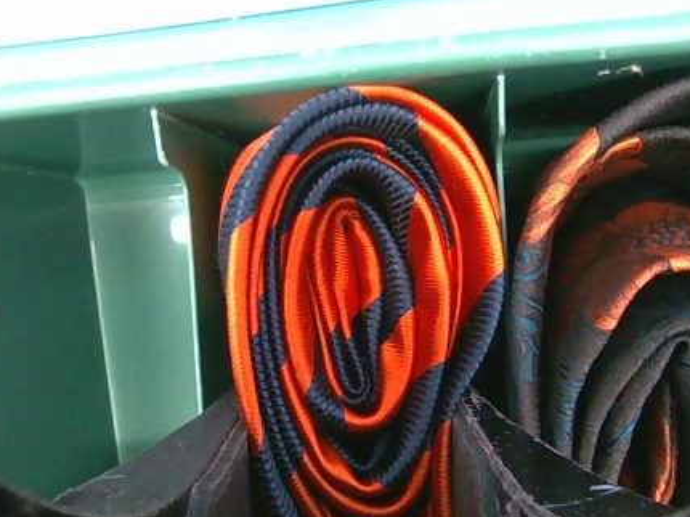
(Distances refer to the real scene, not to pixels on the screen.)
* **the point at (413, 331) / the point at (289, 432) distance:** 2.6 cm
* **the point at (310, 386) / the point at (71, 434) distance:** 10.5 cm
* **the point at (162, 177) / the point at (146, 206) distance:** 1.1 cm
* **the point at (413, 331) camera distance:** 10.6 cm
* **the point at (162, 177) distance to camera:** 18.7 cm
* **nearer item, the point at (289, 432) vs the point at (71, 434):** The point at (289, 432)
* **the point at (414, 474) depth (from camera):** 10.7 cm
